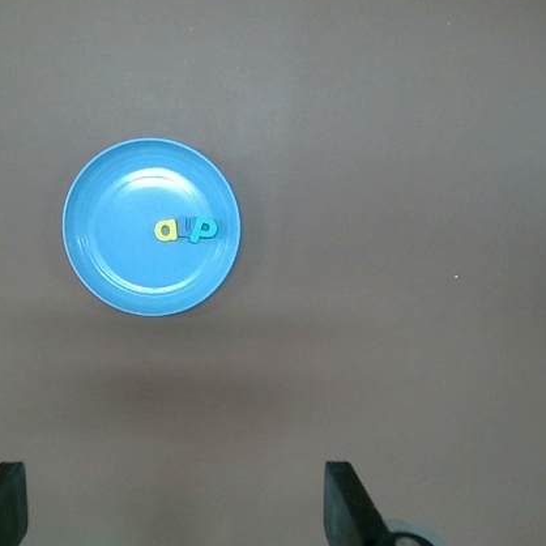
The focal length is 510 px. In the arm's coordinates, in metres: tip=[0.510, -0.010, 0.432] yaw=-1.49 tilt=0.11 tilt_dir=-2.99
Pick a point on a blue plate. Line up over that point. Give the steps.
Blue plate: pixel (126, 250)
Going straight down, the gripper lands at: (197, 262)
Offset right in the image ~ -0.082 m
Offset up in the image ~ 0.016 m
Image right, in the arm's axes = (cos(yaw), sin(yaw)) = (cos(-1.49), sin(-1.49)) = (0.081, -0.997)
Image up, in the arm's axes = (-sin(yaw), cos(yaw)) = (0.997, 0.081)
Move = offset right * image right + offset up * image up = -0.082 * (0.081, -0.997) + 0.016 * (0.997, 0.081) = (0.009, 0.083) m
New position = tip + move = (0.510, -0.010) + (0.009, 0.083) = (0.519, 0.073) m
Distance to move = sqrt(0.009**2 + 0.083**2) = 0.083 m
Lined up to begin with (within 0.02 m)? 0.083 >= 0.02, so no
